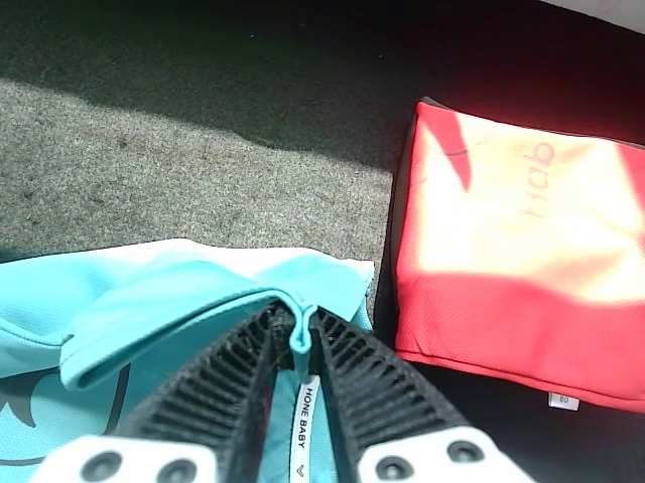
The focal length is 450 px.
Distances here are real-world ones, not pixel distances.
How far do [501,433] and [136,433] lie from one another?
234 mm

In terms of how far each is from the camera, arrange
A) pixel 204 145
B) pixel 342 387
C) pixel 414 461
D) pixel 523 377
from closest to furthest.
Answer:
pixel 414 461 < pixel 342 387 < pixel 523 377 < pixel 204 145

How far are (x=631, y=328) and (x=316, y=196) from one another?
0.584 feet

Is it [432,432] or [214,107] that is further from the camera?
[214,107]

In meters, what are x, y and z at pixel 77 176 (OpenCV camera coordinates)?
(-0.143, -0.036, 0.253)

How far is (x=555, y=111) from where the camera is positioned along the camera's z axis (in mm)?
337

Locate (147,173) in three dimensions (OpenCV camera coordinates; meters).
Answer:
(-0.107, -0.039, 0.261)

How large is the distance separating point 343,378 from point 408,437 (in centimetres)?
2.1

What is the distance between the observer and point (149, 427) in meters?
0.082

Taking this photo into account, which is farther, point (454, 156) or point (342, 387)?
point (454, 156)

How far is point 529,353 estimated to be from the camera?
8.27 inches

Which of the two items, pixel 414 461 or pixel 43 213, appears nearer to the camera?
pixel 414 461

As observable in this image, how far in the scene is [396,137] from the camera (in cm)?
30.3

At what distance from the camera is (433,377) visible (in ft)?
0.855

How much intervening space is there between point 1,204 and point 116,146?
6.6 centimetres

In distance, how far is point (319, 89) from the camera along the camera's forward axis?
302 millimetres

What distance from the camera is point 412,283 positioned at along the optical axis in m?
0.219

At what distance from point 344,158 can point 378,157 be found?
0.023 metres

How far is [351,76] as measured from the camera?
1.018 ft

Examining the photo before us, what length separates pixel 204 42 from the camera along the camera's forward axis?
0.295 m

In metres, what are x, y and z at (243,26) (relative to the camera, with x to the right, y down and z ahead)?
(-0.061, -0.144, 0.305)

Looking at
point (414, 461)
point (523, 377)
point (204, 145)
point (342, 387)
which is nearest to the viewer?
point (414, 461)

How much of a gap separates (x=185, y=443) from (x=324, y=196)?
0.210 meters
